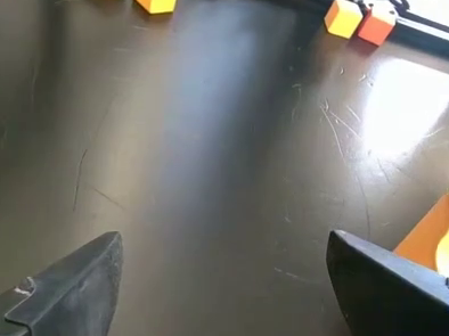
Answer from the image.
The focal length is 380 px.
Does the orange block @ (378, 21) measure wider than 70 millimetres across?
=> no
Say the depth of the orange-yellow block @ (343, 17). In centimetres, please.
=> 43.8
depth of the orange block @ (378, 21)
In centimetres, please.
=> 44.8
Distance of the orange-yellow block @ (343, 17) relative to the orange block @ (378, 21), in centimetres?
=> 4.8
